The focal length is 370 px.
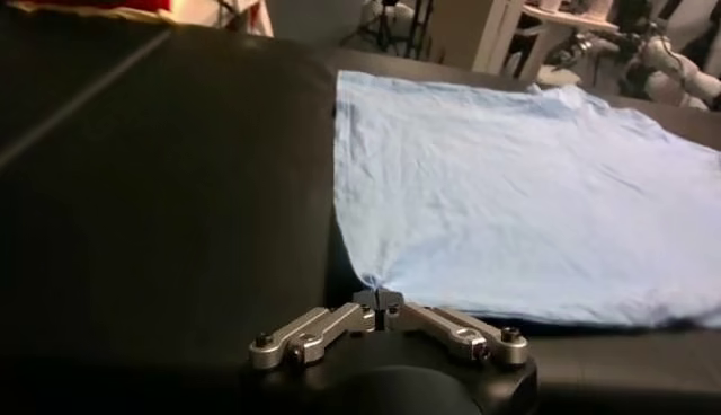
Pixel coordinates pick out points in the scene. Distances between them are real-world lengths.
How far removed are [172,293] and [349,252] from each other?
0.406 ft

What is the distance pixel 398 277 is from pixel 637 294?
0.648ft

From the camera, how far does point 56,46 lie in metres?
0.476

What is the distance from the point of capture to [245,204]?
0.310 metres

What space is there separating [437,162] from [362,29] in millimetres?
3633

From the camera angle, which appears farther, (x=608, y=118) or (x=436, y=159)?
(x=608, y=118)

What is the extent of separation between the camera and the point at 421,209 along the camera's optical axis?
0.335m

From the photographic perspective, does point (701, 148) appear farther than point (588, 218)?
Yes

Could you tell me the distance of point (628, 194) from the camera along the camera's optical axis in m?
0.422

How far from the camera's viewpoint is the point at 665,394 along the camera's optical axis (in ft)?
0.783

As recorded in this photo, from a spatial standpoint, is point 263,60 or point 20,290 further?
point 263,60

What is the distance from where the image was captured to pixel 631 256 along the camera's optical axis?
33.7 cm

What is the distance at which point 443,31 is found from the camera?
1701 mm

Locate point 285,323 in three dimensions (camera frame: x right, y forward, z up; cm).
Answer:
(-4.8, 23.4, -7.2)

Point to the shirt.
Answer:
(518, 192)

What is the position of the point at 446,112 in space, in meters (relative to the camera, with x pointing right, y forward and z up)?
(0.118, 0.508, 0.132)

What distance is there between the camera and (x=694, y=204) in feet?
1.420

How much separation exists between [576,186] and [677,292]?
5.72 inches
